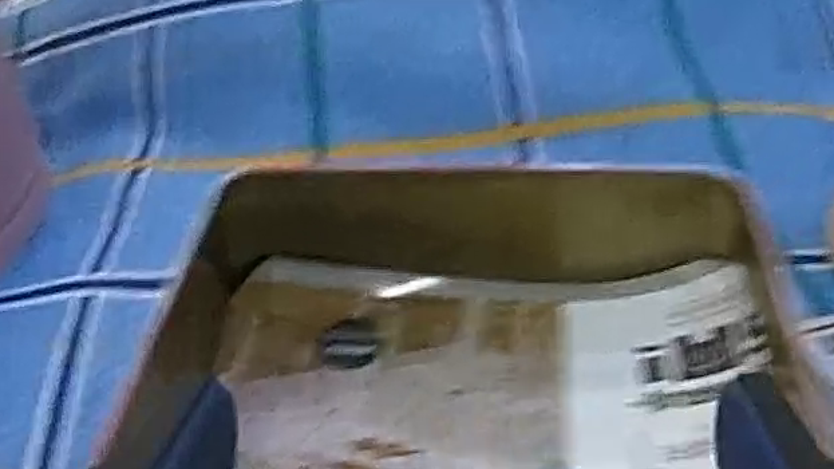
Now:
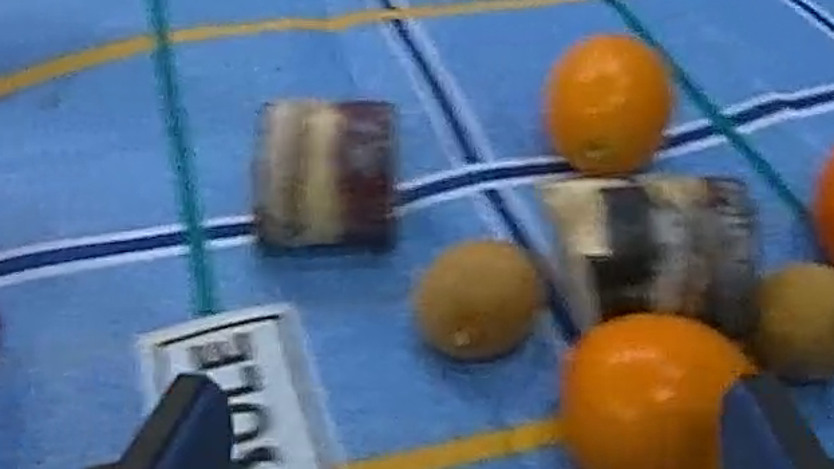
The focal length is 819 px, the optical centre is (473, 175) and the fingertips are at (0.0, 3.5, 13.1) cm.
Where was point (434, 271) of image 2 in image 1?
out of view
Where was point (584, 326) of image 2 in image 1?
out of view
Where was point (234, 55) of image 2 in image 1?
[769, 128]
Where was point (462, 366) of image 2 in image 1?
out of view
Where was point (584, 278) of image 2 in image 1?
out of view
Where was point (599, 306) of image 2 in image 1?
out of view
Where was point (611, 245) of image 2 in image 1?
out of view
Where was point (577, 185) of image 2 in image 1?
out of view
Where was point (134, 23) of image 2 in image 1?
[681, 90]
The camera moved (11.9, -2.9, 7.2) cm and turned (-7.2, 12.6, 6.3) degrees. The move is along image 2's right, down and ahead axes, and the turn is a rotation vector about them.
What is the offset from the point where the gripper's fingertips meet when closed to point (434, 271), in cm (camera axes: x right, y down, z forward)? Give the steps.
Same point in image 1: out of view, so can't triangulate
Estimated depth ≈ 17.2 cm
Right of the camera = (x - centre x) × depth / focal length = (434 - 473) × 17.2 / 819 = -0.8 cm
Down from the camera = (y - centre y) × depth / focal length = (271 - 175) × 17.2 / 819 = 2.0 cm
Offset = (right, down, depth) - fingertips = (-0.8, 2.0, 17.2) - (0.0, 3.5, 13.1) = (-0.8, -1.5, 4.1) cm
Is that point where the fingertips would close? no
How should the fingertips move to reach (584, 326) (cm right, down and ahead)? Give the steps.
Same point in image 1: out of view, so can't triangulate
Estimated depth ≈ 17.0 cm
Right of the camera = (x - centre x) × depth / focal length = (584 - 473) × 17.0 / 819 = 2.3 cm
Down from the camera = (y - centre y) × depth / focal length = (326 - 175) × 17.0 / 819 = 3.1 cm
Offset = (right, down, depth) - fingertips = (2.3, 3.1, 17.0) - (0.0, 3.5, 13.1) = (2.3, -0.4, 3.9) cm
Is that point where the fingertips would close? no
